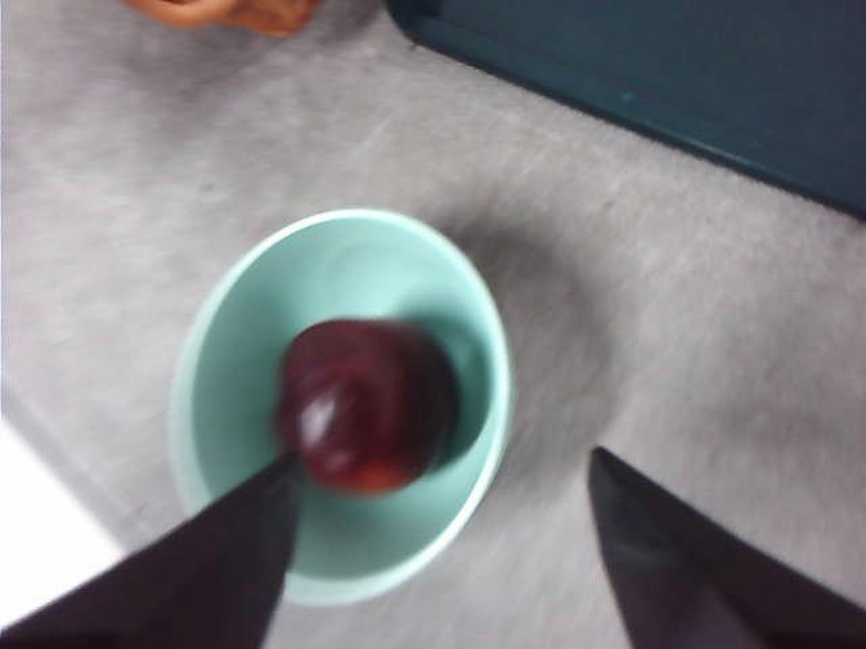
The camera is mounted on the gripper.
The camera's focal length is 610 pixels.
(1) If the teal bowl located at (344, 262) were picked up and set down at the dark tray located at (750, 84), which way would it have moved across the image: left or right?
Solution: Right.
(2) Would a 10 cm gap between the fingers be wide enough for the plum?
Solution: Yes.
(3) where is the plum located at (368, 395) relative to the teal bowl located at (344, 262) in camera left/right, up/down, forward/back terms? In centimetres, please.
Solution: Right: 1.2 cm; down: 4.4 cm; back: 2.7 cm.
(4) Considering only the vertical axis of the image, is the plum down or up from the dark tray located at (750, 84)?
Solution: Down.
